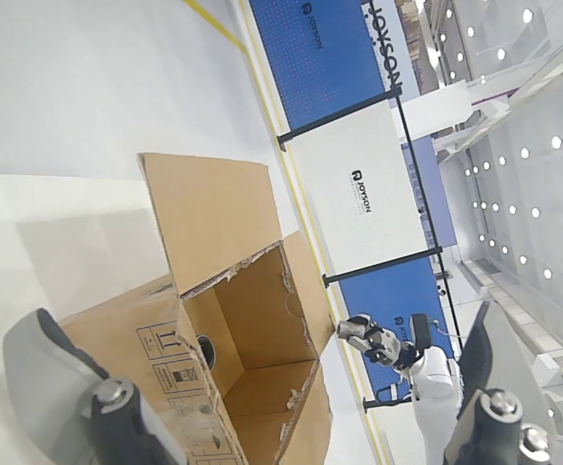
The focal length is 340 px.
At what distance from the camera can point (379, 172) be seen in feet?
10.192

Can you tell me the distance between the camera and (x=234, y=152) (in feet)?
8.154

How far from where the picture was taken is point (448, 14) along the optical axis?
6710 millimetres

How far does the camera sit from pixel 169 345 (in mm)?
300

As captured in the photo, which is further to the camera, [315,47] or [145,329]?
[315,47]

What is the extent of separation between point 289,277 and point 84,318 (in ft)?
1.056

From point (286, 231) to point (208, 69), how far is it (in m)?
1.281

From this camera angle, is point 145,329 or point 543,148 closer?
point 145,329

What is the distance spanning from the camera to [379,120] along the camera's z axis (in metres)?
3.074

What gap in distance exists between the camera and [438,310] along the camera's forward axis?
3.055m

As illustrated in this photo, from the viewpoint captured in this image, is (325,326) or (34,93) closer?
(325,326)

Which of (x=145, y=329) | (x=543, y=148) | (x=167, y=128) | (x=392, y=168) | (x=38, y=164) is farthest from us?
(x=543, y=148)

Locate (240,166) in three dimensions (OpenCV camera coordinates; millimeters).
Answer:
(-51, -80, 456)

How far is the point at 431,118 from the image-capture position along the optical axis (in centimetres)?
503.0

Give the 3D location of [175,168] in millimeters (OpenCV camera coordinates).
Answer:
(-93, -55, 325)

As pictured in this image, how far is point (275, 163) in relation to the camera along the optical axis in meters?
3.234

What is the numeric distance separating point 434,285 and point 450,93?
10.881ft

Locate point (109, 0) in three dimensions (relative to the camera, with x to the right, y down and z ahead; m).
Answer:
(-0.768, -1.036, 1.735)

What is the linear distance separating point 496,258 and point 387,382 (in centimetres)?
488.0

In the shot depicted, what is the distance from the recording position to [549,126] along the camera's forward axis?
5495 millimetres

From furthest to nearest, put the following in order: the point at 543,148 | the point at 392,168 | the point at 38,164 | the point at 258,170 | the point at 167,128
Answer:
the point at 543,148 > the point at 392,168 > the point at 167,128 > the point at 38,164 > the point at 258,170

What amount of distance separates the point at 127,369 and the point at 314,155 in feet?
10.410

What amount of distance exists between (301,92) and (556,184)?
496.1cm
